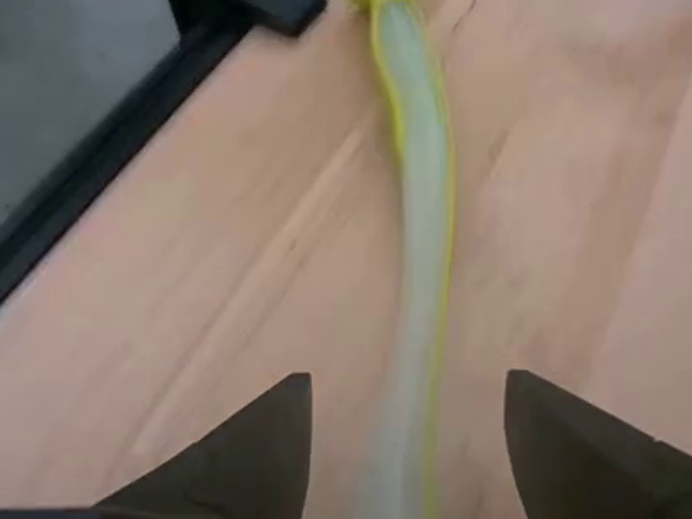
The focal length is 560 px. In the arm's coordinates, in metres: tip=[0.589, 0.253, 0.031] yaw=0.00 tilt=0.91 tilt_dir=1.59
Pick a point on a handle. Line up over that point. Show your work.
Handle: at (406, 477)
Where the gripper would land: (408, 437)
Error right in the image ≈ -0.001 m
Error up in the image ≈ -0.010 m
Image right, in the arm's axes = (cos(yaw), sin(yaw)) = (cos(0.00), sin(0.00)) = (1.000, 0.000)
Image up, in the arm's axes = (-sin(yaw), cos(yaw)) = (0.000, 1.000)
Move = error right × image right + error up × image up = -0.001 × (1.000, 0.000) + (-0.010) × (0.000, 1.000) = (-0.001, -0.010) m
New position = tip + move = (0.589, 0.253) + (-0.001, -0.010) = (0.588, 0.243) m
Distance to move = √((-0.001)² + (-0.010)²) = 0.010 m
Lined up already (within 0.02 m)? 0.010 < 0.02, so yes
